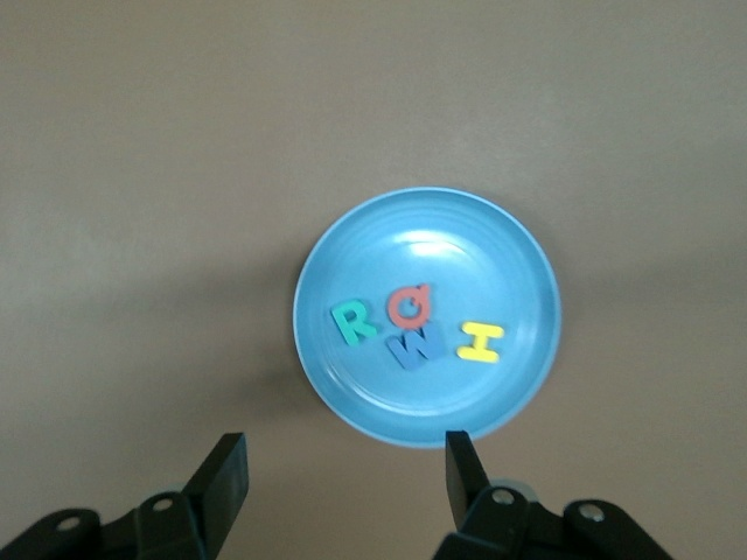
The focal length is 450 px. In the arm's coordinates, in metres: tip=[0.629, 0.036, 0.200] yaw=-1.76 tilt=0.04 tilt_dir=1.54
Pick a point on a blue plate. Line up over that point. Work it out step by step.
Blue plate: at (426, 306)
Spot straight below the gripper: (368, 329)
Error right in the image ~ 0.044 m
Error up in the image ~ 0.018 m
Image right, in the arm's axes = (cos(yaw), sin(yaw)) = (cos(-1.76), sin(-1.76)) = (-0.188, -0.982)
Image up, in the arm's axes = (-sin(yaw), cos(yaw)) = (0.982, -0.188)
Move = error right * image right + error up * image up = 0.044 * (-0.188, -0.982) + 0.018 * (0.982, -0.188) = (0.009, -0.047) m
New position = tip + move = (0.629, 0.036) + (0.009, -0.047) = (0.638, -0.011) m
Length of the move = sqrt(0.009**2 + (-0.047)**2) = 0.048 m
Already lined up (within 0.02 m)? 0.048 >= 0.02, so no
